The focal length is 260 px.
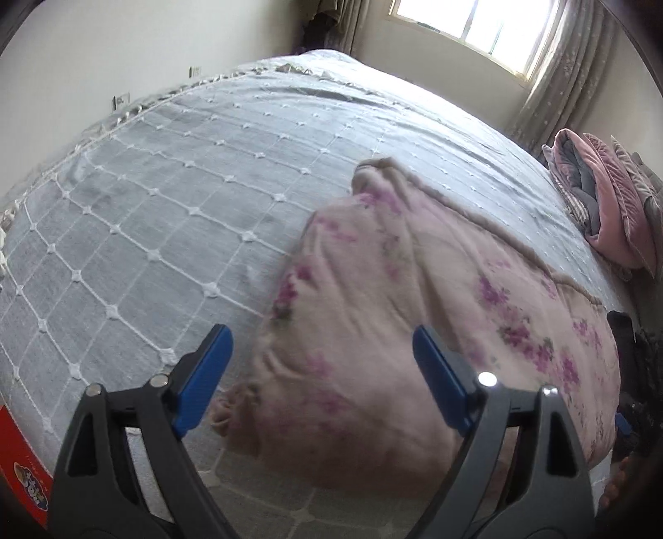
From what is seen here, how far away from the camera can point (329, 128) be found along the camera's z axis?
43.3cm

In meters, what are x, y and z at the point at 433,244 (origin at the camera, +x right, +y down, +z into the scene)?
(0.093, -0.017, 0.200)

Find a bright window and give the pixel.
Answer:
(476,29)

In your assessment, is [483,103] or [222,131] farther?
[483,103]

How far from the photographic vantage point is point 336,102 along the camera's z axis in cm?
54.1

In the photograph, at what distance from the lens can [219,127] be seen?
1.190 ft

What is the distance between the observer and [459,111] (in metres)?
0.946

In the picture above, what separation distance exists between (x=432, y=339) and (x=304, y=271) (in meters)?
0.090

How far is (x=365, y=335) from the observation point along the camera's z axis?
0.138 meters

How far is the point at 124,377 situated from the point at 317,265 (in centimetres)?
18.0

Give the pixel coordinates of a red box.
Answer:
(20, 468)

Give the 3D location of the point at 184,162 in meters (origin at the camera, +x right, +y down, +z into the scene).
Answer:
(-0.191, -0.142, 0.296)

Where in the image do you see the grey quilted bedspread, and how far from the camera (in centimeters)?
[165, 199], 25.2 centimeters

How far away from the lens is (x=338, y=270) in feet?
0.538

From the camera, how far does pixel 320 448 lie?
3.95 inches

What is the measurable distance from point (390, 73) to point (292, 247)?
229.5 cm

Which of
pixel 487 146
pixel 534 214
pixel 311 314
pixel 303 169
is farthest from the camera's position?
pixel 487 146

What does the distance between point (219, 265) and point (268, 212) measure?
0.280 feet

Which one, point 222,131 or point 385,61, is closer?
point 222,131

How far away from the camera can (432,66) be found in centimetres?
151.9
